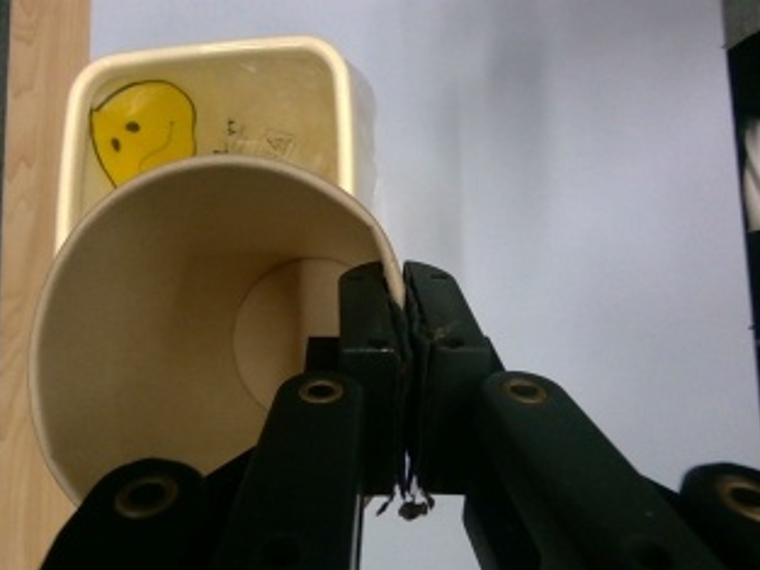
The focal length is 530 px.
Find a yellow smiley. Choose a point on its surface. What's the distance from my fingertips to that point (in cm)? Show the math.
Where the fingertips would meet: at (390, 321), depth: about 11.2 cm
Yellow smiley: at (144, 120), depth: about 31.4 cm
Ahead = object depth - fingertip depth = 31.4 - 11.2 = 20.2 cm
Right of the fingertips: about -12.8 cm
Down from the fingertips: about -10.9 cm
Straight-line distance = sqrt(ahead^2 + right^2 + down^2) = sqrt(20.2^2 + (-12.8)^2 + (-10.9)^2) = 26.3 cm
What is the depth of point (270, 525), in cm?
5.1
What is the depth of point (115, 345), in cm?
13.0
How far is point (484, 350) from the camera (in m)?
0.08
